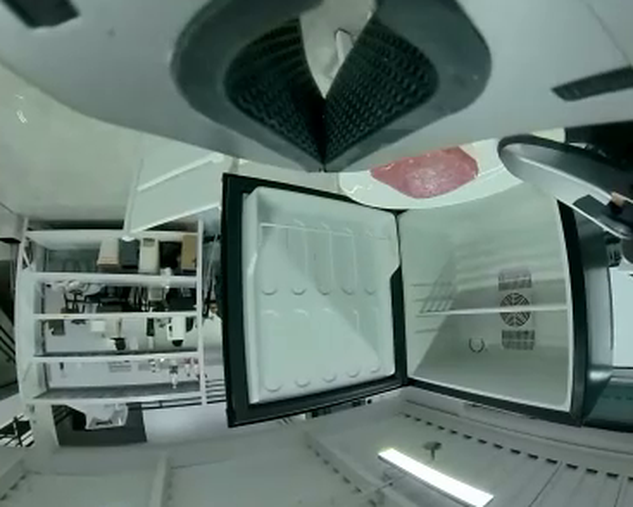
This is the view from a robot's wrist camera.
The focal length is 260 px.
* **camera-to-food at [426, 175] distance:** 18 cm
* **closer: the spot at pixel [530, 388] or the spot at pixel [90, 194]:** the spot at pixel [530, 388]
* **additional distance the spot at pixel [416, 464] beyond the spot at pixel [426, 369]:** 131 cm
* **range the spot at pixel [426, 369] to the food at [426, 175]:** 56 cm
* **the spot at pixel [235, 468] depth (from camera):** 247 cm
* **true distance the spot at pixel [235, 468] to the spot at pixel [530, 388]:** 347 cm
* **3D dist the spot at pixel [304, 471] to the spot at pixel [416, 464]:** 136 cm
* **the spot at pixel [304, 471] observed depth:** 242 cm
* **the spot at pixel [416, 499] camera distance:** 170 cm
